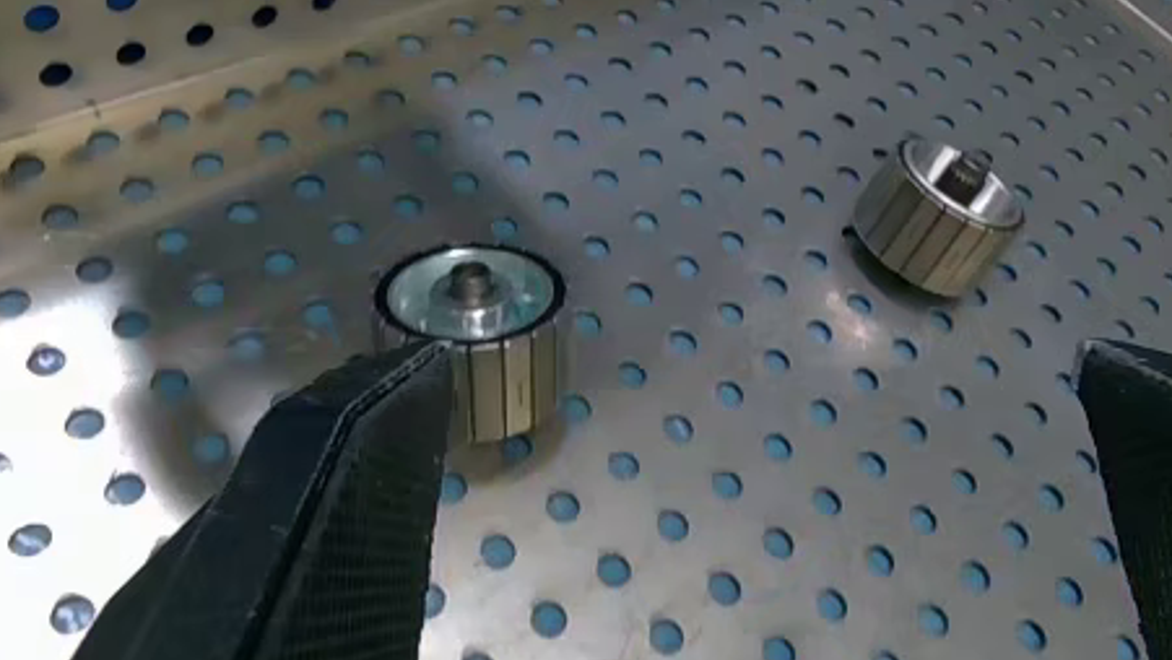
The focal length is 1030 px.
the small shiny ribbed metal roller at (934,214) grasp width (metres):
0.032
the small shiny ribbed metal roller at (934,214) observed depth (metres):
0.227
